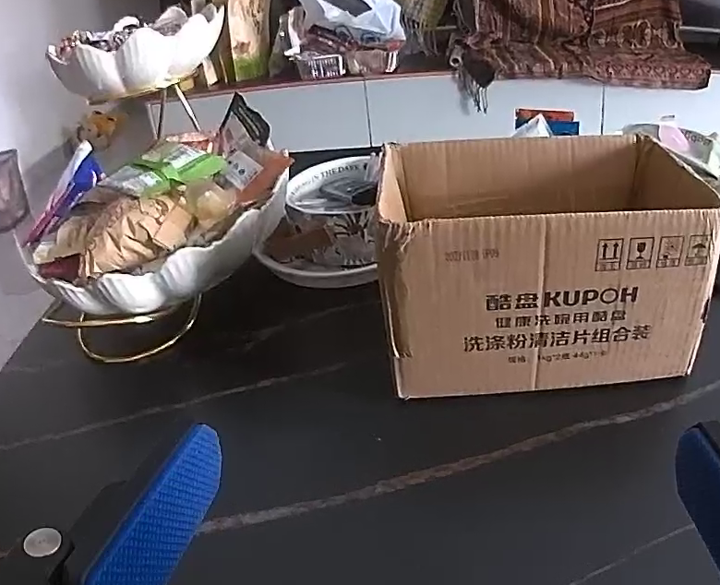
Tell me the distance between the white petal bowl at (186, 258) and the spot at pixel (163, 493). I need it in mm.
355
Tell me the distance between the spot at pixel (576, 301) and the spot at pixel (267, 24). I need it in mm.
1518
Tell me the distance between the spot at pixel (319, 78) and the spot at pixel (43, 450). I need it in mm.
1268
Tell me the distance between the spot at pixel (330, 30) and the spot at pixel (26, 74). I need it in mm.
1813
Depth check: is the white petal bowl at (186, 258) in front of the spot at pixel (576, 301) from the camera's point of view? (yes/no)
No
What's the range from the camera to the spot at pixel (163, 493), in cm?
9.8
